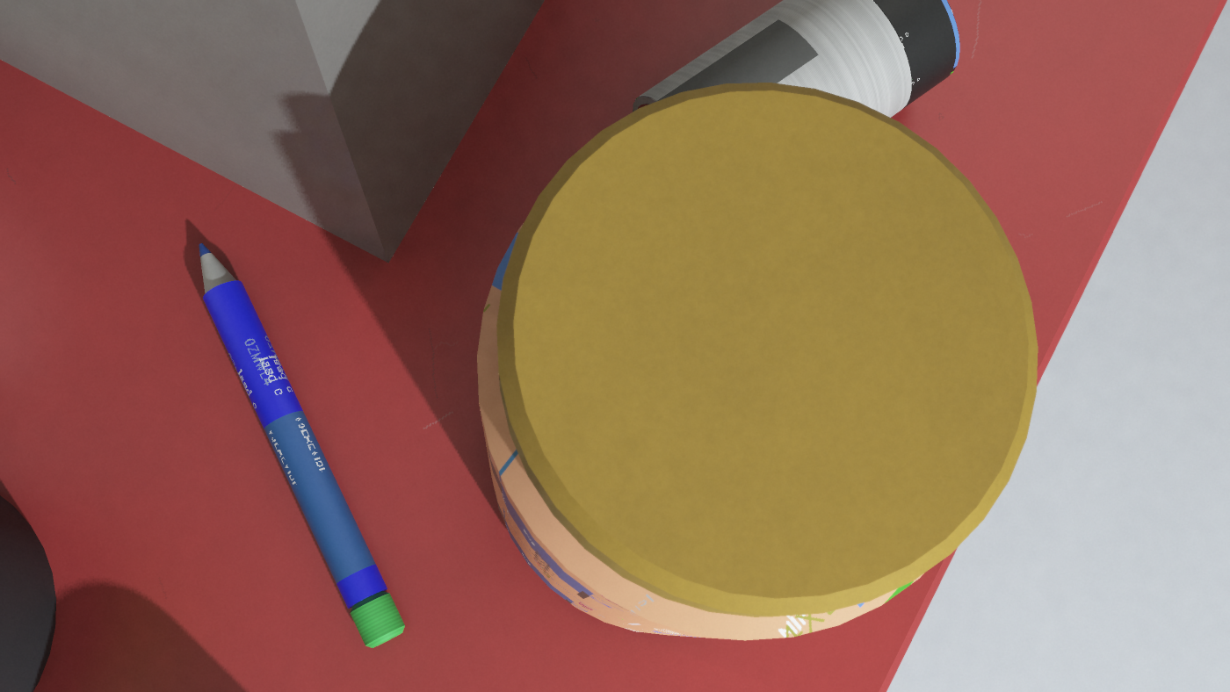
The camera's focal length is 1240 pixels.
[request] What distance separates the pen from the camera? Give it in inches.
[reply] approx. 9.5 in
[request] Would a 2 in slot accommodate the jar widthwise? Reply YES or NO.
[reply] NO
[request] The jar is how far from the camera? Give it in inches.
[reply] approx. 5.8 in
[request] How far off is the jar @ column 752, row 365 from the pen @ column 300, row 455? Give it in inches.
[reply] approx. 4.9 in
